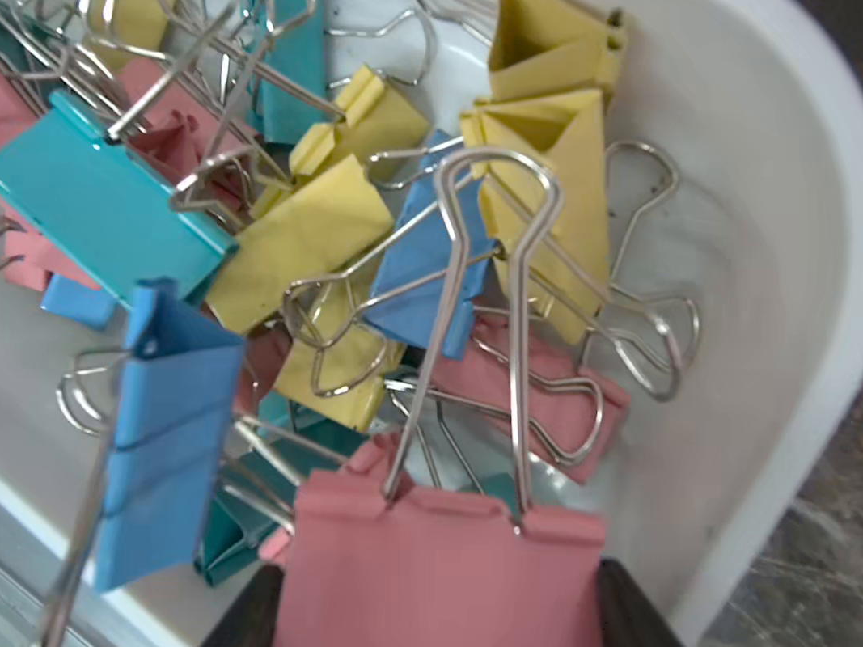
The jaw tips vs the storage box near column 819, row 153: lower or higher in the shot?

lower

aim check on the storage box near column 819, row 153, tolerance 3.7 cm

no

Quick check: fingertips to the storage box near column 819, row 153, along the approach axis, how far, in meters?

around 0.019 m

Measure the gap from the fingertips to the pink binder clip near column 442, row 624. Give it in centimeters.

around 1.6 cm

